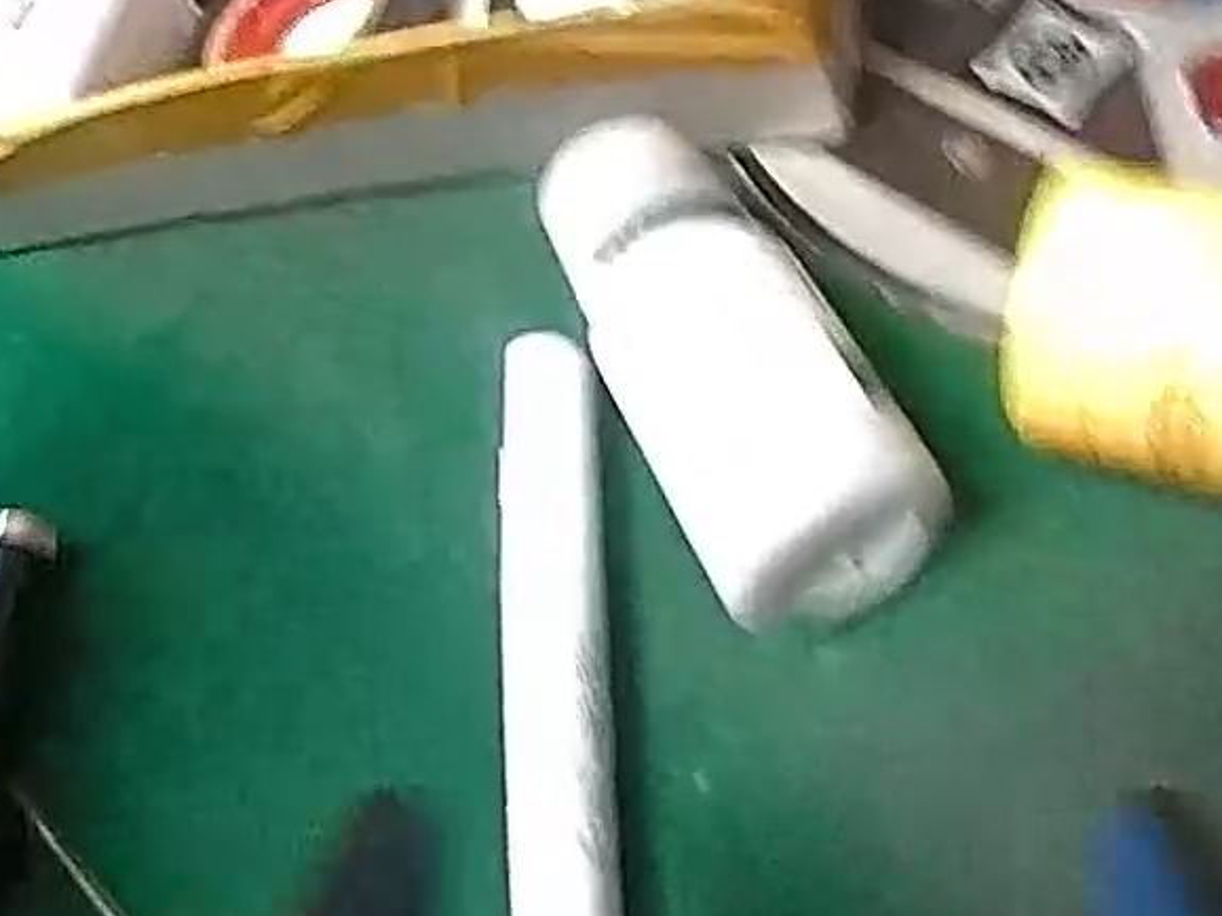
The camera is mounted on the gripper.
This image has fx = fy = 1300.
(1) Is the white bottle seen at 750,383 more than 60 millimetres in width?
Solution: No.
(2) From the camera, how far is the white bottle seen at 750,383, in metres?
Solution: It's 0.170 metres away.
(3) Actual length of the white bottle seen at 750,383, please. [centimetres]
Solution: Around 8.6 centimetres, longest side.
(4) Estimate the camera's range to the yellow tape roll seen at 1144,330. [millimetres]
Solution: 157 millimetres from the camera.
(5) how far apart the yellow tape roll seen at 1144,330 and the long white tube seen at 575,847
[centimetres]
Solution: They're about 10.1 centimetres apart.
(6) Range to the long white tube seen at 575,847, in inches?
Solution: Looks like 6.7 inches.
